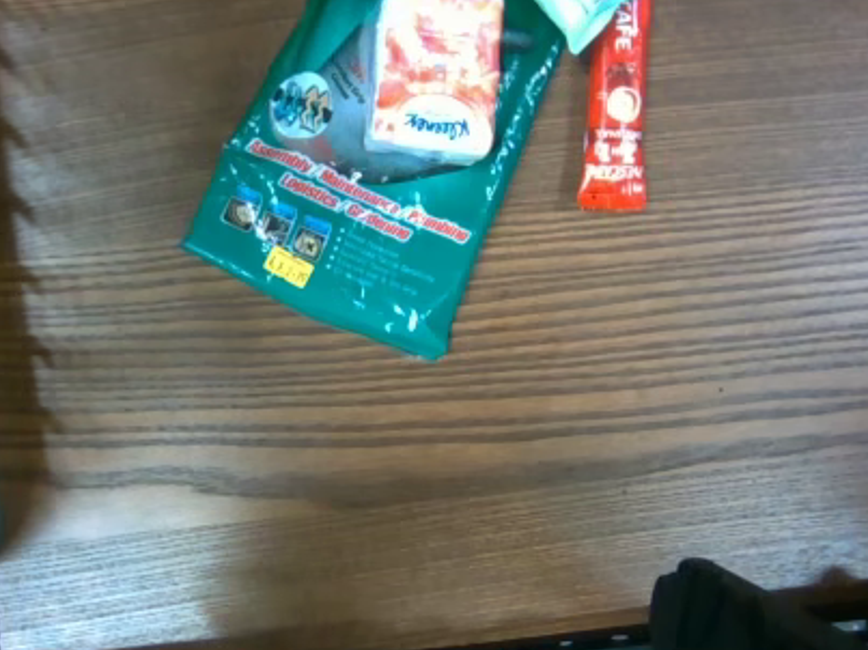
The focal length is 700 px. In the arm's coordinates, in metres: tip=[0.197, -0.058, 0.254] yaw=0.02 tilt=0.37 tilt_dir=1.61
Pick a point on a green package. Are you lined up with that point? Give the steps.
Green package: pixel (343, 220)
Spot straight below the gripper: (335, 370)
Gap right in the picture ~ 0.003 m
Gap up in the picture ~ 0.074 m
Picture right, in the arm's axes = (cos(yaw), sin(yaw)) = (cos(0.02), sin(0.02)) = (1.000, 0.020)
Picture up, in the arm's axes = (-sin(yaw), cos(yaw)) = (-0.020, 1.000)
Move = gap right * picture right + gap up * picture up = 0.003 * (1.000, 0.020) + 0.074 * (-0.020, 1.000) = (0.002, 0.074) m
New position = tip + move = (0.197, -0.058) + (0.002, 0.074) = (0.199, 0.016) m
Length of the move = sqrt(0.002**2 + 0.074**2) = 0.074 m
Lined up (within 0.02 m)? 0.074 >= 0.02, so no
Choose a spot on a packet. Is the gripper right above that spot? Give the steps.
Packet: pixel (617, 175)
Spot straight below the gripper: (335, 370)
Gap right in the picture ~ 0.137 m
Gap up in the picture ~ 0.099 m
Picture right, in the arm's axes = (cos(yaw), sin(yaw)) = (cos(0.02), sin(0.02)) = (1.000, 0.020)
Picture up, in the arm's axes = (-sin(yaw), cos(yaw)) = (-0.020, 1.000)
Move = gap right * picture right + gap up * picture up = 0.137 * (1.000, 0.020) + 0.099 * (-0.020, 1.000) = (0.135, 0.102) m
New position = tip + move = (0.197, -0.058) + (0.135, 0.102) = (0.332, 0.044) m
Length of the move = sqrt(0.135**2 + 0.102**2) = 0.169 m
Lined up (within 0.02 m)? 0.169 >= 0.02, so no
